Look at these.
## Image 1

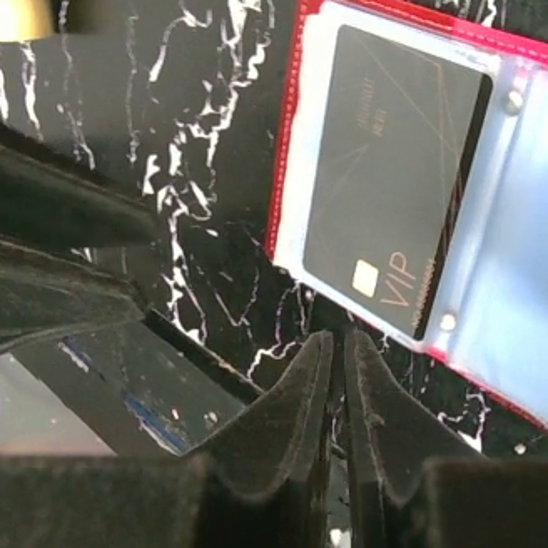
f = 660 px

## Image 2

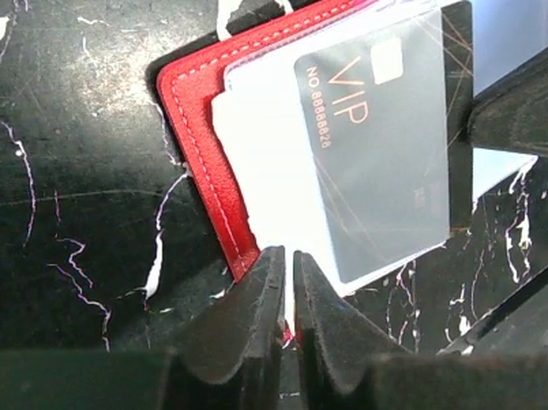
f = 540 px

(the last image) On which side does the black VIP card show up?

Right

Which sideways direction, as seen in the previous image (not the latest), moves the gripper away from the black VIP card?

Left

